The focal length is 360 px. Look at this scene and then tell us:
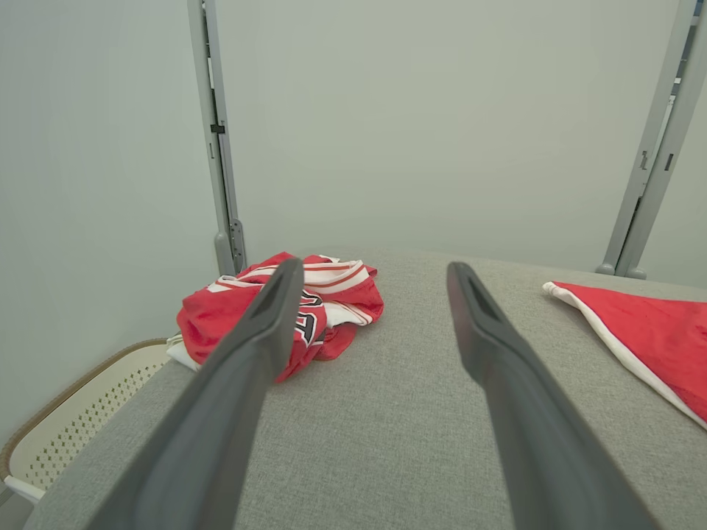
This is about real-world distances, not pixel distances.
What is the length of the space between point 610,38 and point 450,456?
81.4cm

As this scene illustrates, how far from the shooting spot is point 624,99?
2.245ft

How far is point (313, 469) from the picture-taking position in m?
0.248

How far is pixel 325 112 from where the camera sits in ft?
2.767

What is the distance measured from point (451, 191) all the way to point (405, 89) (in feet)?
0.825

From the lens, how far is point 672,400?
27.6 cm

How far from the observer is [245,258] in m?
1.068

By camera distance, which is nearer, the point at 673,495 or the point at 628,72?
the point at 673,495

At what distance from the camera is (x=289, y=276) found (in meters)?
0.099

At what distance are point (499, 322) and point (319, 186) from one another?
2.873 ft

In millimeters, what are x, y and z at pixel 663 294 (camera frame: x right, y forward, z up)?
(394, 440, -38)

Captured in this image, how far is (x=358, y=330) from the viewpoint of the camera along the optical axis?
371mm

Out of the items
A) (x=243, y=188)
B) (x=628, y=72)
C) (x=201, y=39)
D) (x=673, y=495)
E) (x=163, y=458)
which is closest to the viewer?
(x=163, y=458)

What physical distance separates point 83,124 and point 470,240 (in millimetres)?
795

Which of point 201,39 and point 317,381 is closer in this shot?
point 317,381

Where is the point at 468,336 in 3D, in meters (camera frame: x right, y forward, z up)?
(0.027, 0.087, -0.017)

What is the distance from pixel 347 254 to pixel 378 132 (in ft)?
1.343

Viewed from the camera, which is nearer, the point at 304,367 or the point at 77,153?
the point at 304,367

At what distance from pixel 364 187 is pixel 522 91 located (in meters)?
0.402

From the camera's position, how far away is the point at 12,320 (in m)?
0.486

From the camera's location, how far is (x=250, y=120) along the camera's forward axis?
0.893m

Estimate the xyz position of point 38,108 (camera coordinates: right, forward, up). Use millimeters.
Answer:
(-424, 473, 211)

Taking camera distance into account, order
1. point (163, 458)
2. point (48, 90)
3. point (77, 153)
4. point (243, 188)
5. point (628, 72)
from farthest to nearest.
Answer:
point (243, 188) > point (628, 72) > point (77, 153) > point (48, 90) > point (163, 458)
